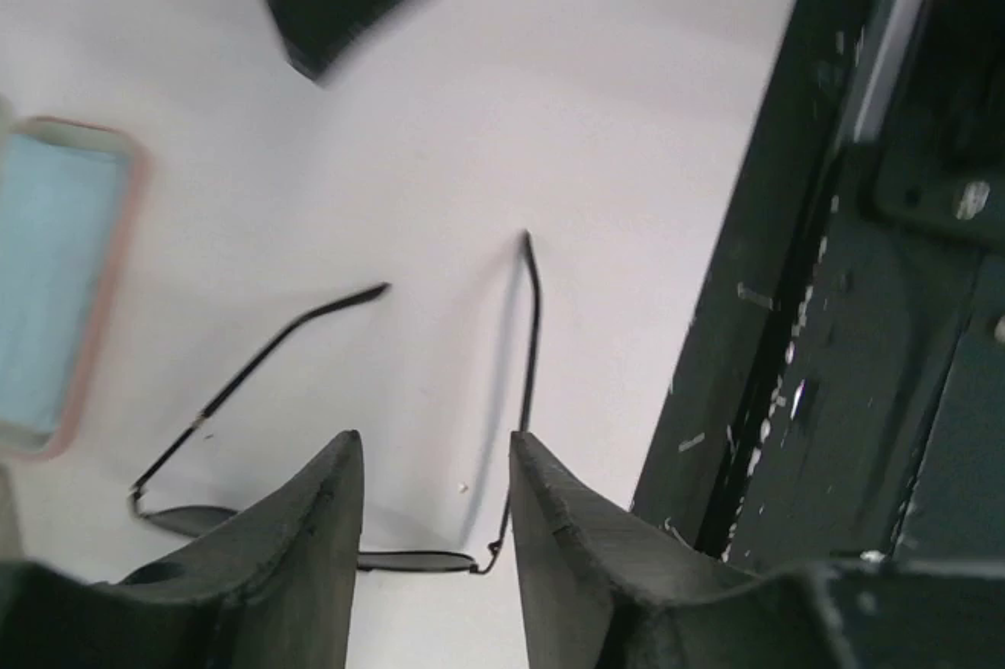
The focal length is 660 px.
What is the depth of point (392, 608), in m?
0.288
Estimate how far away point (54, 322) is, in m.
0.320
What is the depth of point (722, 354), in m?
0.284
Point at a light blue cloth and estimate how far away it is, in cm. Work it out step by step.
Location: (55, 212)
Opposite edges: (4, 420), (70, 148)
Size in pixels = √((70 - 4)² + (420 - 148)²) = 280 px
Real size ≈ 13.9 cm
Distance from the camera = focal length × real size / size in pixels = 660 × 13.9 / 280 = 32.8 cm
